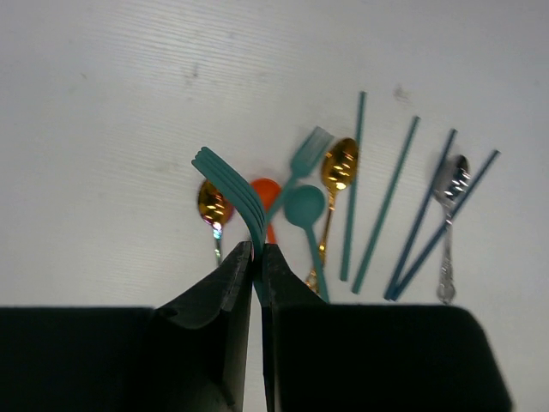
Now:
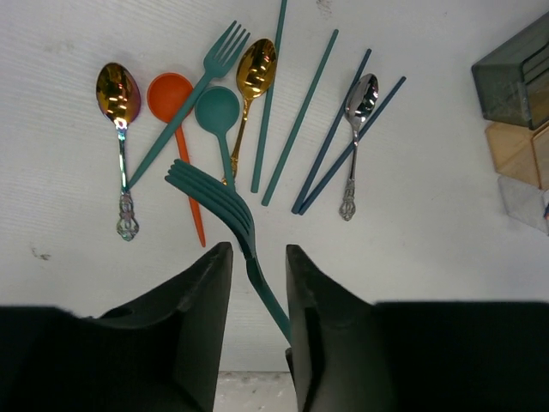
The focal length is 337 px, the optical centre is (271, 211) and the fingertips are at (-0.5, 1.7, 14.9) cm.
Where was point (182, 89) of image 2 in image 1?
[271, 191]
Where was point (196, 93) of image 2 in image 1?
[283, 193]
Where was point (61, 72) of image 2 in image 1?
[169, 187]
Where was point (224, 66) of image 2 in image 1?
[309, 166]
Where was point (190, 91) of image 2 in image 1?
[278, 191]
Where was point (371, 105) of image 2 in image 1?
[462, 184]
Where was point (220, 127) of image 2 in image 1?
[307, 221]
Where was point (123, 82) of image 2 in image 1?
[221, 194]
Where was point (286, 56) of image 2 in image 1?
[369, 147]
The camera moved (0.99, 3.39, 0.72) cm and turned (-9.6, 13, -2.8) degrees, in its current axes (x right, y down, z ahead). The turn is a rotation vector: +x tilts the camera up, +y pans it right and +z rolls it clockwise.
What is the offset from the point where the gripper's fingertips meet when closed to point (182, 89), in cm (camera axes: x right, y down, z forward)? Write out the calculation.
Same point in image 1: (271, 191)
Lens distortion: small
With the camera's turn undone = (271, 191) rotated by (9.6, -13, 2.8) degrees = (195, 130)
Disparity in y = 130 − 89 = 41 px
Pixels from centre = 130 − 211 = -81 px
Depth = (focal length × move down − pixels from centre × move ahead) / disparity = (337 × 3.39 − (-81) × 0.72) / 41 = (1142.43 − (-58.32)) / 41 = 1200.75 / 41 = 29.3 cm
Right of the camera = (x − centre x) × depth / focal length = (182 − 271) × 29.3 / 337 = -7.7 cm
Down from the camera = (y − centre y) × depth / focal length = (89 − 211) × 29.3 / 337 = -10.6 cm
From the fingertips = (right, down, depth) − fingertips = (-7.7, -10.6, 29.3) − (-0.5, 1.7, 14.9) = (-7.2, -12.3, 14.4) cm
Between the fingers? no
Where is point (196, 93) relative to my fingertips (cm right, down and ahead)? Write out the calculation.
Same point in image 1: (283, 193)
Lens distortion: small
With the camera's turn undone = (283, 193) rotated by (9.6, -13, 2.8) degrees = (207, 133)
Disparity in y = 133 − 93 = 40 px
Pixels from centre = 133 − 211 = -78 px
Depth = (focal length × move down − pixels from centre × move ahead) / disparity = (337 × 3.39 − (-78) × 0.72) / 40 = (1142.43 − (-56.16)) / 40 = 1198.59 / 40 = 30.0 cm
Right of the camera ≈ -6.8 cm
Down from the camera ≈ -10.6 cm
From the fingertips = (right, down, depth) − fingertips = (-6.8, -10.6, 30.0) − (-0.5, 1.7, 14.9) = (-6.3, -12.3, 15.1) cm
Between the fingers? no
